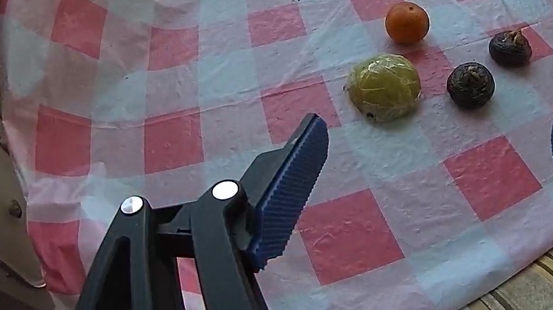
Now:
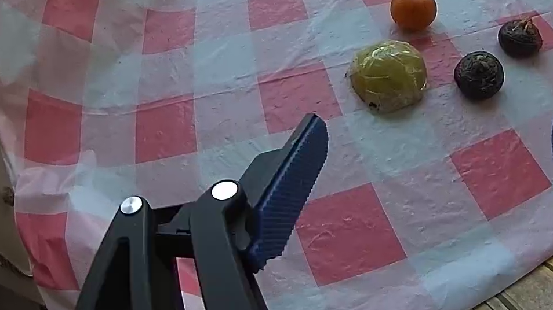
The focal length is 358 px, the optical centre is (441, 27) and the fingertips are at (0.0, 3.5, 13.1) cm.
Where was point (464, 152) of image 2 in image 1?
[457, 158]
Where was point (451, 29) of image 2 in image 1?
[443, 41]
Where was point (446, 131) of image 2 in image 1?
[440, 138]
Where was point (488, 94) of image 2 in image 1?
[479, 103]
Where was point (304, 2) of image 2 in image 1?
[302, 18]
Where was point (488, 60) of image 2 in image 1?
[479, 70]
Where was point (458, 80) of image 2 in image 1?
[450, 90]
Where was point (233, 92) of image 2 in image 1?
[236, 105]
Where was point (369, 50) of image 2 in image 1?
[365, 64]
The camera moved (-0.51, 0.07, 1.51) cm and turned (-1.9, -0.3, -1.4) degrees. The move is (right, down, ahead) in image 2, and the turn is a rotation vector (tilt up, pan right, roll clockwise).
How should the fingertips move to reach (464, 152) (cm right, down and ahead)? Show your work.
In image 1: (457, 158)
Lens distortion: small
Corrected for the turn = (457, 158) rotated by (1.9, 0.3, 1.4) degrees = (456, 145)
Disparity in x = 456 - 464 = -8 px, too small to triangulate
Depth by eye: about 24.1 cm
Right of the camera: about 1.7 cm
Down from the camera: about 8.9 cm
Offset = (right, down, depth) - fingertips = (1.7, 8.9, 24.1) - (0.0, 3.5, 13.1) = (1.7, 5.4, 11.0) cm
Between the fingers? no
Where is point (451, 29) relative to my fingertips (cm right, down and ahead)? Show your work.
In image 1: (443, 41)
Lens distortion: small
Corrected for the turn = (443, 41) rotated by (1.9, 0.3, 1.4) degrees = (445, 29)
Disparity in x = 445 - 451 = -6 px, too small to triangulate
Depth by eye: about 33.6 cm
Right of the camera = (x - centre x) * depth / focal length = (451 - 441) * 33.6 / 358 = 0.9 cm
Down from the camera = (y - centre y) * depth / focal length = (29 - 27) * 33.6 / 358 = 0.2 cm
Offset = (right, down, depth) - fingertips = (0.9, 0.2, 33.6) - (0.0, 3.5, 13.1) = (0.9, -3.3, 20.5) cm
Between the fingers? no
